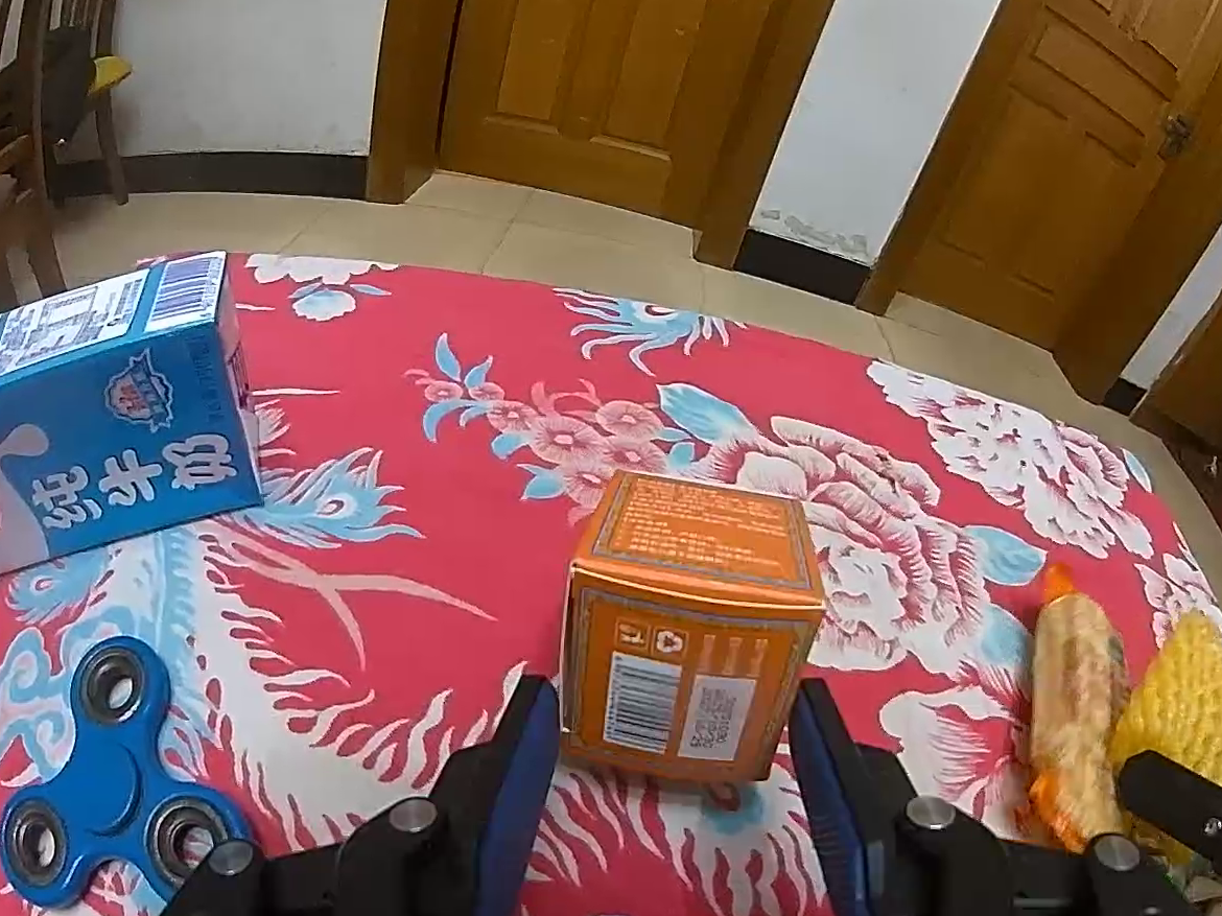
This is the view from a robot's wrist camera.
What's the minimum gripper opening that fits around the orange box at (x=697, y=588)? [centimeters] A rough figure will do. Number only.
4
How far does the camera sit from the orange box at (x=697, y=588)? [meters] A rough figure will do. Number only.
0.10
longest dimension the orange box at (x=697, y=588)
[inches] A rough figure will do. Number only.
2
